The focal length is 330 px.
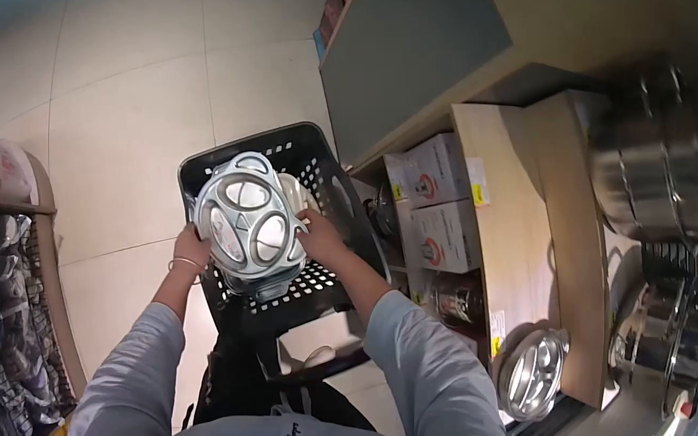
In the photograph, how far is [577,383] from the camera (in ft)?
2.01

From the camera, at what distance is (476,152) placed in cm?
59.9

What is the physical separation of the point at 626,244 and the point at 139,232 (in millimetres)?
1532

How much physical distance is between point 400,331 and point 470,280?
0.51m

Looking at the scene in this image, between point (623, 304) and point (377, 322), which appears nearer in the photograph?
point (377, 322)

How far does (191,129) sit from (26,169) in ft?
2.49

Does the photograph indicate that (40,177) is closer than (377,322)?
No

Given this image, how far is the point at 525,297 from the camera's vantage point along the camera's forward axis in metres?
0.62

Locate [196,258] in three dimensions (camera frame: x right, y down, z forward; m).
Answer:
(-0.237, 0.060, 0.476)

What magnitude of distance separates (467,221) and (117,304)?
51.46 inches

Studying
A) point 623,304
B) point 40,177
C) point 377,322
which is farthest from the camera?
point 40,177

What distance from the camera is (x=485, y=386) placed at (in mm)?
306

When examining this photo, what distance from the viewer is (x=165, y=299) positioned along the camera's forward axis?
1.291 feet

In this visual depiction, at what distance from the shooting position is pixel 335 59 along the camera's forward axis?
114.7 centimetres

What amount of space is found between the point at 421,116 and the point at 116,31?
5.098ft

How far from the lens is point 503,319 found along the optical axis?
60.3 centimetres

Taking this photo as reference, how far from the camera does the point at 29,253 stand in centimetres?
82.0

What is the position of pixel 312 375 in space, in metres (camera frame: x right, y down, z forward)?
(-0.055, 0.250, 0.483)

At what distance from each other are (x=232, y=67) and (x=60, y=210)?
981mm

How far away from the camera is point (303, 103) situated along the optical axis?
1.32 m

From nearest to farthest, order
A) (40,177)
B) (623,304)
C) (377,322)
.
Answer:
(377,322) < (623,304) < (40,177)

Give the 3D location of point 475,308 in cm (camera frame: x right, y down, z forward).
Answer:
(31.9, 21.4, 76.1)
